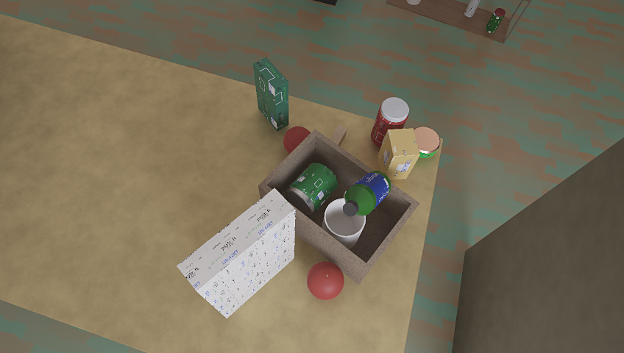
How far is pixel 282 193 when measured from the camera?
98.5cm

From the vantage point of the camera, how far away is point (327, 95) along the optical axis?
2.085 meters

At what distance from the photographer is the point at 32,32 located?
3.917ft

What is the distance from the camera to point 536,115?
2094mm

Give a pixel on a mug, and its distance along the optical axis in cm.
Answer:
[342, 223], 95.1 cm

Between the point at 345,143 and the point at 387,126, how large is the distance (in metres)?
0.139

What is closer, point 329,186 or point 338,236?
point 338,236

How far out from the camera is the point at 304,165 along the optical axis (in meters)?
1.002

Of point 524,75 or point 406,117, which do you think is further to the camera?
point 524,75

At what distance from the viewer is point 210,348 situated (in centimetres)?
81.8

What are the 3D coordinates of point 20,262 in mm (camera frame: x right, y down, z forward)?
(-656, 195, 879)

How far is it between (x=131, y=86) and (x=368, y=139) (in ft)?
2.275

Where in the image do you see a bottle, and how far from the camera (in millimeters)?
(366,193), 786 millimeters

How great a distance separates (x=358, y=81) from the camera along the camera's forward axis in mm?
2139

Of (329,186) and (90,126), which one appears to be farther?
(90,126)

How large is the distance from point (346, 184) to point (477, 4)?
1903 mm

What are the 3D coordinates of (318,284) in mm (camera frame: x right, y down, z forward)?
(15, 227, 819)

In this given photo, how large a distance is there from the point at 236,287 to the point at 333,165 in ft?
1.304

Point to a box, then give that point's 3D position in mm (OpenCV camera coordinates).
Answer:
(398,153), at (202, -54, 911)

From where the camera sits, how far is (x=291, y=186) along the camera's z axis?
35.83 inches
